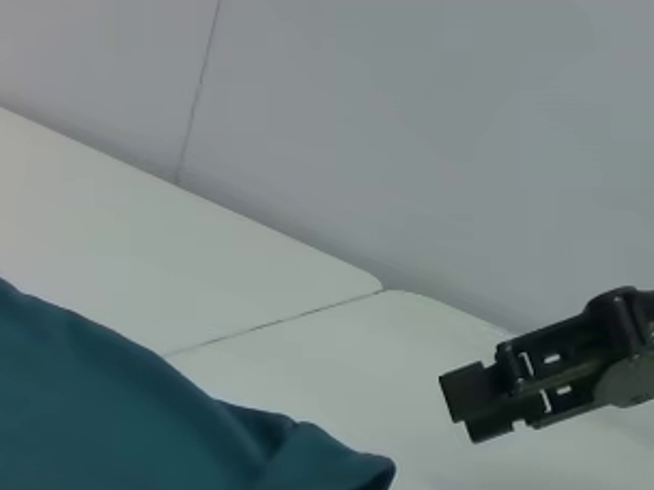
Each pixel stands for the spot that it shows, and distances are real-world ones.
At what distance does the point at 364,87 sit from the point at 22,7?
300mm

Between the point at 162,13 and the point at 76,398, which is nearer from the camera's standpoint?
the point at 76,398

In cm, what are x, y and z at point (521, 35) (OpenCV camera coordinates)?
(12.4, -13.4, 84.6)

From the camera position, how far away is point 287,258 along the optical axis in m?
0.88

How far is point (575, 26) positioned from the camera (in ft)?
2.72

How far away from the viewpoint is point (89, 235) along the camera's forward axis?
80.6 centimetres

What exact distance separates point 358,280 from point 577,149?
16.7cm

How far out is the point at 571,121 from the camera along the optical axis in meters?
0.84

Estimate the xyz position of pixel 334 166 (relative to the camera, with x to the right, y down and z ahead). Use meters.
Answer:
(0.005, -0.055, 0.920)

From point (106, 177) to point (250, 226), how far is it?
0.365 feet

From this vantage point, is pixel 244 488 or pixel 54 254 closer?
pixel 244 488

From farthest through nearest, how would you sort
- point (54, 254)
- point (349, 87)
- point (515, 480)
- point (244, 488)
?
point (349, 87) → point (54, 254) → point (515, 480) → point (244, 488)

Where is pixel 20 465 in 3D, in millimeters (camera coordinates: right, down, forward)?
(-118, 85, 502)

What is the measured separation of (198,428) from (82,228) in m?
0.28

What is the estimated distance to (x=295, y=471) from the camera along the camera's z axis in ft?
1.77

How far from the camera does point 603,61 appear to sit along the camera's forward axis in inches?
32.41

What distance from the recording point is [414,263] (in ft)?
2.95

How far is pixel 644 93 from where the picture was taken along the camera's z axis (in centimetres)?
81.4

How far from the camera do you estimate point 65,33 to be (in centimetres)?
101.3

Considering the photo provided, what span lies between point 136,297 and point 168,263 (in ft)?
0.25

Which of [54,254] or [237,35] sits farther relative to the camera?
[237,35]

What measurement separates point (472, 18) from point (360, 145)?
11.7 cm

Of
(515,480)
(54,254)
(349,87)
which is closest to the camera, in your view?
(515,480)
